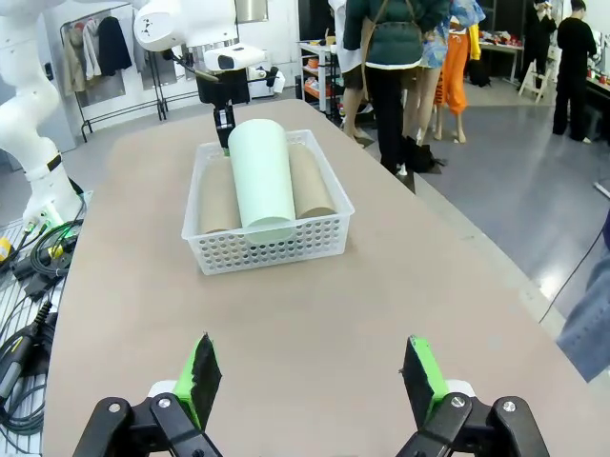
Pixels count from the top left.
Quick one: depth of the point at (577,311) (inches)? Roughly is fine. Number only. 23
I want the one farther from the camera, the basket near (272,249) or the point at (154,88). point at (154,88)
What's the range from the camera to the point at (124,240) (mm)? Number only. 515
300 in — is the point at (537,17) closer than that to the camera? yes
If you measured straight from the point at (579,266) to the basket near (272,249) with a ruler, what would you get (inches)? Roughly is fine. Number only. 75
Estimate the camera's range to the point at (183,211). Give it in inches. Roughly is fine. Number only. 22
